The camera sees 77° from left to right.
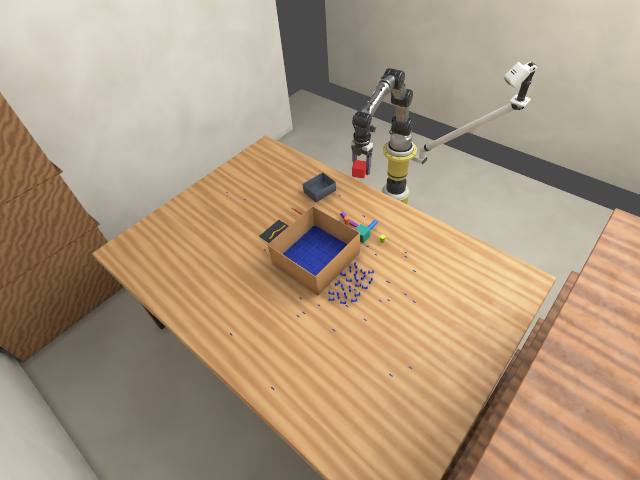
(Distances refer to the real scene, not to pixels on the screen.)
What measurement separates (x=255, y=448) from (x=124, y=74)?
7.346 ft

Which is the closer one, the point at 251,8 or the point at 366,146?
the point at 366,146

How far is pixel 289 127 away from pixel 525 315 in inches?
110.19

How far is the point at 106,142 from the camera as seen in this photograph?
2.504 meters

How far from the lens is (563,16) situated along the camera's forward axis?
261.6 centimetres

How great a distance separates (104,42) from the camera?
2.232 meters

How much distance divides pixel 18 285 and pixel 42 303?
0.657 ft

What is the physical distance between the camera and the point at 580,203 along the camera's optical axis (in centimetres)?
296.1

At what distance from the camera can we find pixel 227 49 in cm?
286.2

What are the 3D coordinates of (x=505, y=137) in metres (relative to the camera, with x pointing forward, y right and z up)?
(3.405, 1.575, 0.870)

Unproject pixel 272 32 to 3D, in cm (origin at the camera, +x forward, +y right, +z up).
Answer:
(310.0, -36.7, 160.4)

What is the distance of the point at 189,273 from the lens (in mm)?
1841

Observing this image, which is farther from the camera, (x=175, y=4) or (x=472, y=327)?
(x=175, y=4)

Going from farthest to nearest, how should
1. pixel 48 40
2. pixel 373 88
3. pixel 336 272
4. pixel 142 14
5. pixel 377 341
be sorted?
pixel 373 88 → pixel 142 14 → pixel 48 40 → pixel 336 272 → pixel 377 341

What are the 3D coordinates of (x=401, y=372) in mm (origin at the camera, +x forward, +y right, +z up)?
(1476, 300, -488)

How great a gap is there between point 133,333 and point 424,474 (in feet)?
6.378

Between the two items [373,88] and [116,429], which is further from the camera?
[373,88]

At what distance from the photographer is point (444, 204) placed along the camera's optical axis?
9.993 ft

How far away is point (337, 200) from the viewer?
2.089m

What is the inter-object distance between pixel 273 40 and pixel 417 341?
263.0cm

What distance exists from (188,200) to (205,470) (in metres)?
1.369

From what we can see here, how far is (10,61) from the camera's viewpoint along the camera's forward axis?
76.92 inches

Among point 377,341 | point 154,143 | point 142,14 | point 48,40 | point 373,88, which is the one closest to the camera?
point 377,341
